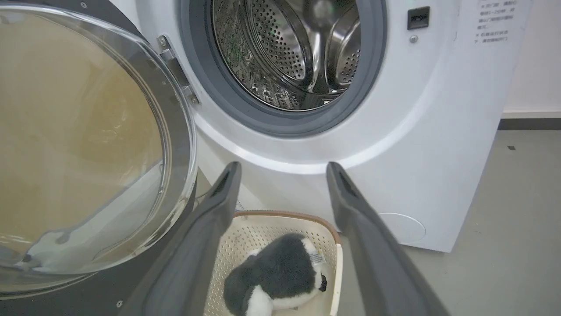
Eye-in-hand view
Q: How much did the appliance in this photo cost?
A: The photo doesn't show its price, so I can't tell.
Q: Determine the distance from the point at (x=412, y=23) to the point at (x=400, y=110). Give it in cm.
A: Around 11.2 cm
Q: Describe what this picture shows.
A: A gripper's two dark fingers point toward a white front-loading washing machine with its round door open, above a light-coloured basket holding a fluffy grey and white item.
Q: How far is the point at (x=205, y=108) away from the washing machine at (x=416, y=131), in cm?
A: Around 40.1 cm
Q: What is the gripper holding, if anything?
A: Nothing
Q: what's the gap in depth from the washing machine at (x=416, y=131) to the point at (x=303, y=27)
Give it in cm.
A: Around 32.9 cm
